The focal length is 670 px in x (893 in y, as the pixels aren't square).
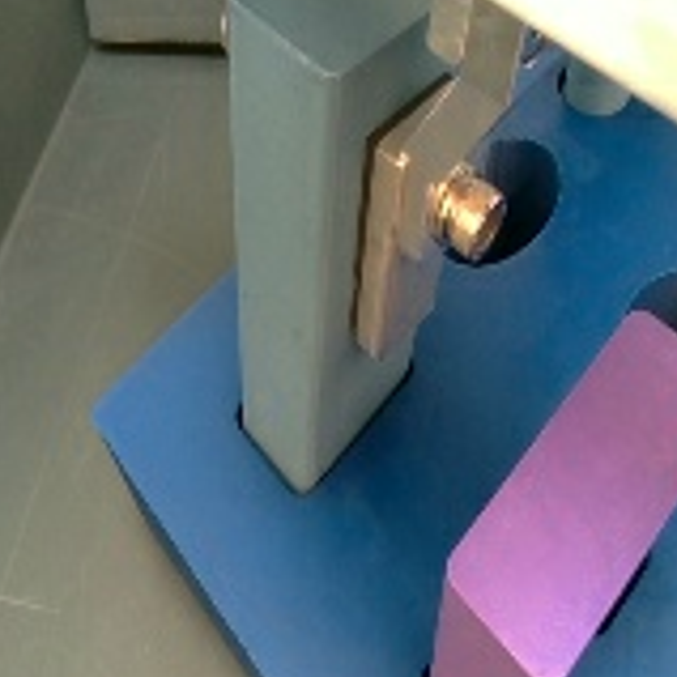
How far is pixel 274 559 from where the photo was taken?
16.4 cm

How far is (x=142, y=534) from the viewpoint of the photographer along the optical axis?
8.47 inches

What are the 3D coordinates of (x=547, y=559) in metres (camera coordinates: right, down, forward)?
(0.034, 0.027, 0.108)

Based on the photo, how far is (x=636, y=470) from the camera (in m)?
0.11

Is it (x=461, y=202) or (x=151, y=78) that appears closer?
(x=461, y=202)

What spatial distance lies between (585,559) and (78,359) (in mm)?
201

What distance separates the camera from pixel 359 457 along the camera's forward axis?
0.18 meters

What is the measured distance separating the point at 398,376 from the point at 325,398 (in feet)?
0.11

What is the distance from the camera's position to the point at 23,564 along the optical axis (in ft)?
0.70

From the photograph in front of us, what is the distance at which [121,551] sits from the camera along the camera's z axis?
0.21 m

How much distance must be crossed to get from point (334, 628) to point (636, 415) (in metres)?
0.08

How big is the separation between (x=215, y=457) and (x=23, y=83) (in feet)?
0.64

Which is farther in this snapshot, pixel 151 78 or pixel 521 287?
pixel 151 78

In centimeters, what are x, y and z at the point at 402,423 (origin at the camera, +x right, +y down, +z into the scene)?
(1.7, 1.7, 18.2)

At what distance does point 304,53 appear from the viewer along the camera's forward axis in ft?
0.35

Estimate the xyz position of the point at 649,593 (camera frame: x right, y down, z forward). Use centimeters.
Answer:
(7.1, 4.4, 15.3)

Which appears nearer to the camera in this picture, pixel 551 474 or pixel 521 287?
pixel 551 474

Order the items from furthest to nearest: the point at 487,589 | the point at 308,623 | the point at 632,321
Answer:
the point at 308,623, the point at 632,321, the point at 487,589

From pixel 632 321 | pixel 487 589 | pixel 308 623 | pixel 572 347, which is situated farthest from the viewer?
pixel 572 347

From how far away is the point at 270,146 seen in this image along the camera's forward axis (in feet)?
0.40

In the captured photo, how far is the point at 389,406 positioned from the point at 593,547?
8.2cm

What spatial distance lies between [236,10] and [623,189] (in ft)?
0.48

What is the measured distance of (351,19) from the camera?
0.373 feet
